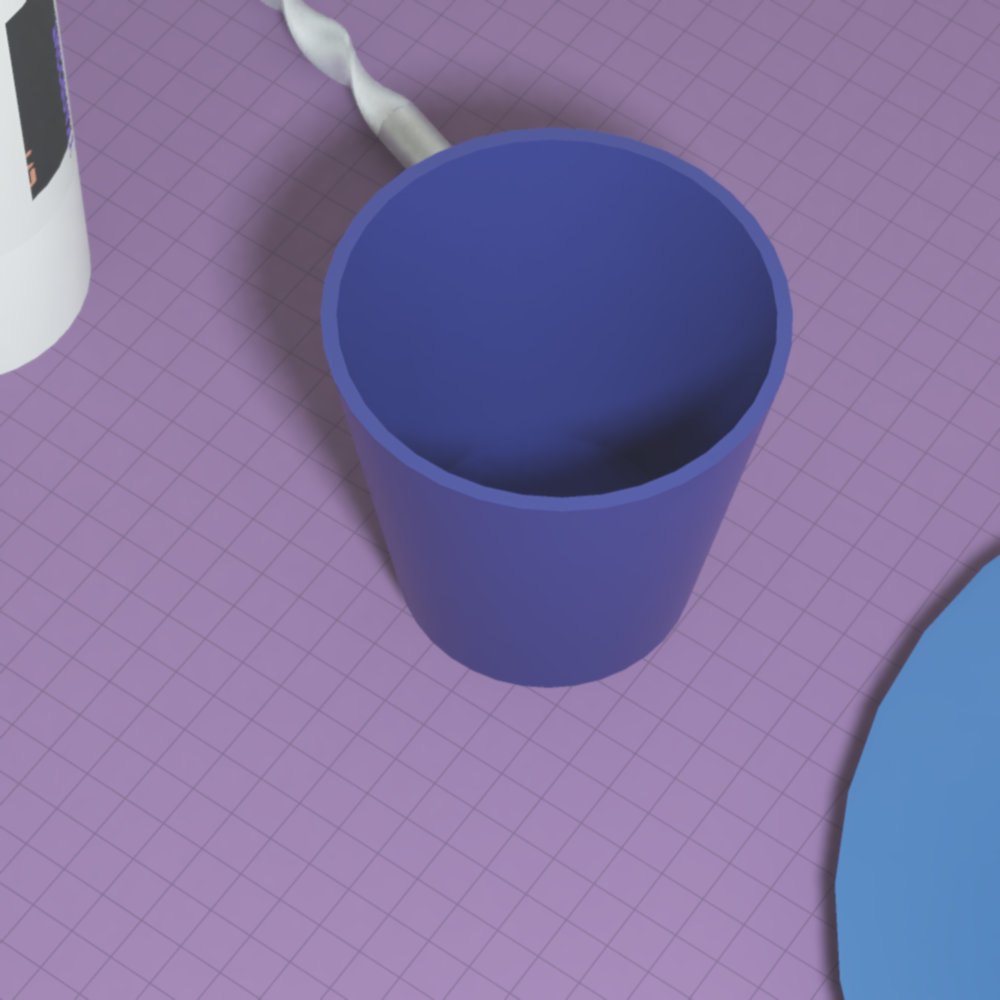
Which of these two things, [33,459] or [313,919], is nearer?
[313,919]

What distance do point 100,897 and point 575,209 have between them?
16.7cm

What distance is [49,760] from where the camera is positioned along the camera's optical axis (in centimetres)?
73.1

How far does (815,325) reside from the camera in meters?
0.793

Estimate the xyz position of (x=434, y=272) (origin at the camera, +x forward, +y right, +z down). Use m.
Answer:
(0.723, -0.013, -0.046)

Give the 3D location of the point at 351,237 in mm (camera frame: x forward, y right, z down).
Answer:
(694, -29, -51)

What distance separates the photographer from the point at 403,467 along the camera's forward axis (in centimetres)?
66.8

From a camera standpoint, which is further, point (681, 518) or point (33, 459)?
point (33, 459)

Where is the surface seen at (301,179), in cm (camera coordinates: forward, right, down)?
(81.3, -4.5, -7.3)

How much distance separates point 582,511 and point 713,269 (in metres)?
0.075

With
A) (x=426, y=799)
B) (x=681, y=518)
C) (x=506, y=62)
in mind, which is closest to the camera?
(x=681, y=518)

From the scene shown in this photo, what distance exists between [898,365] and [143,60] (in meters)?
0.190

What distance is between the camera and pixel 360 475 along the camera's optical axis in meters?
0.770

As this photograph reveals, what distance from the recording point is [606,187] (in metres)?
0.715

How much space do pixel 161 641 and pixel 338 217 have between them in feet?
0.382

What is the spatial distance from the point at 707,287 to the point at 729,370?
0.017 meters

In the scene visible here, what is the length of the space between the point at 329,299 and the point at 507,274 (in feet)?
0.195

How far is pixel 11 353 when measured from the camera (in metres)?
0.779

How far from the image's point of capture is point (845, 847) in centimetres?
69.9

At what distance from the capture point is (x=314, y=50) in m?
0.826

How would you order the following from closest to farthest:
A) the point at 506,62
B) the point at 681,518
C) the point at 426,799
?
1. the point at 681,518
2. the point at 426,799
3. the point at 506,62

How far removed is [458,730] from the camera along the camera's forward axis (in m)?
0.736

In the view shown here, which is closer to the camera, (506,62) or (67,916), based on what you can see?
(67,916)
